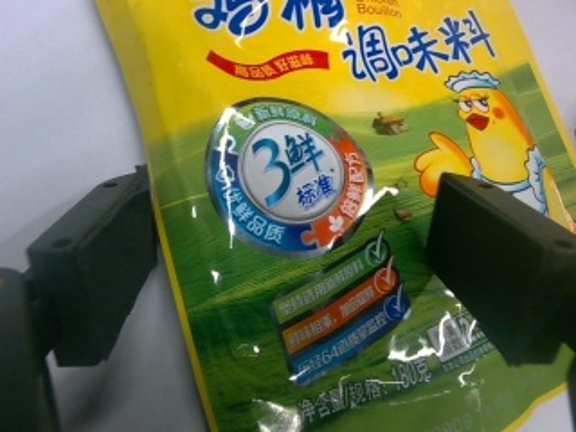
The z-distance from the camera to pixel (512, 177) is 4.8 in.
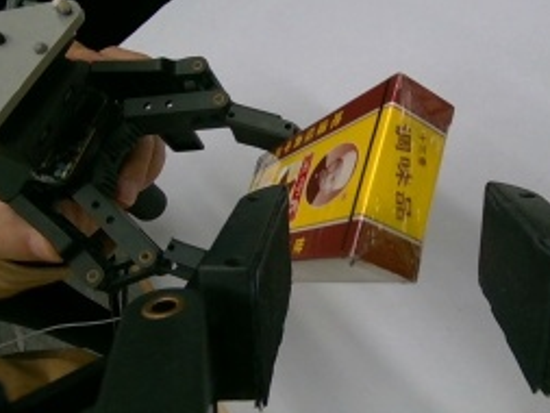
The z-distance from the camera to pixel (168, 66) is 9.1 in.
